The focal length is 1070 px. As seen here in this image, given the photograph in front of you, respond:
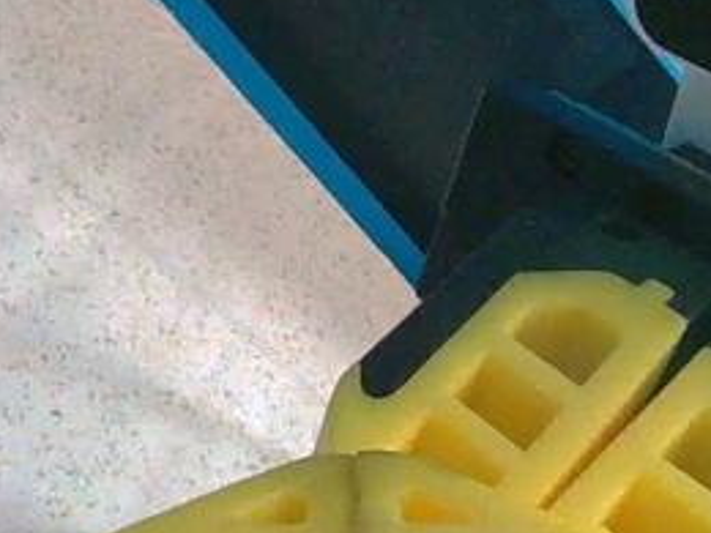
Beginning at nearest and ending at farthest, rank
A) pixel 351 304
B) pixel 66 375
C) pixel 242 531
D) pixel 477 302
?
pixel 242 531, pixel 477 302, pixel 66 375, pixel 351 304

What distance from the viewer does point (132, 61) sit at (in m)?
0.577

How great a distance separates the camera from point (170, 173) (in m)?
0.550

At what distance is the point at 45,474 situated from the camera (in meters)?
0.394

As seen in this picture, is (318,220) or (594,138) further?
(318,220)

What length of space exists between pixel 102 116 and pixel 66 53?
39 millimetres

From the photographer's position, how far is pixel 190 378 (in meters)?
0.481

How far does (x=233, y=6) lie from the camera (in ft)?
2.301

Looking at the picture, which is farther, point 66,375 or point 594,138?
point 66,375

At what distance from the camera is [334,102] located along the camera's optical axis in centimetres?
71.4

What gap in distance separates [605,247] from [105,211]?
1.273 ft

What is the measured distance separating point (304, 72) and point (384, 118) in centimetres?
6.2

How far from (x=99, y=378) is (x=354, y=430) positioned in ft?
1.110

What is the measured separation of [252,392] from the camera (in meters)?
0.510

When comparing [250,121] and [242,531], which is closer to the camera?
[242,531]

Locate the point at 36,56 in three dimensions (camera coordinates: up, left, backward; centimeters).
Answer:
(10.4, 15.8, -51.6)

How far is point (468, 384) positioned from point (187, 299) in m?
0.396

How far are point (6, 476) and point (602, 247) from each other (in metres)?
0.297

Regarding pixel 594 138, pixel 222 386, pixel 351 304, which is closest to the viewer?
pixel 594 138

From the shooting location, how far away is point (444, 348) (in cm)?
12.6

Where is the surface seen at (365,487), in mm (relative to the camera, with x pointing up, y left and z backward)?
(-17, -1, -85)

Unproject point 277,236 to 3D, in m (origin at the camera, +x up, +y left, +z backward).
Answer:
(0.018, 0.044, -0.597)

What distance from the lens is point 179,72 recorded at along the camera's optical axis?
2.001 feet
